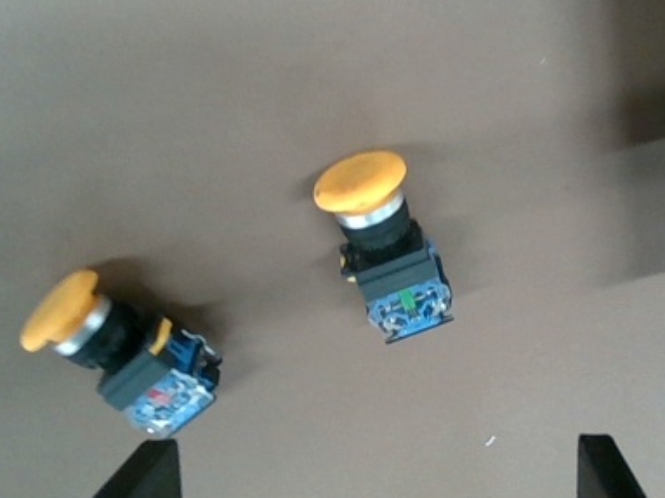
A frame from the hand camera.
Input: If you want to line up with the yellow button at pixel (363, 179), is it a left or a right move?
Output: Left!
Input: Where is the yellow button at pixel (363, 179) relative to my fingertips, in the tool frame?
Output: Left by 1.5 cm; up by 6.0 cm; forward by 11.1 cm
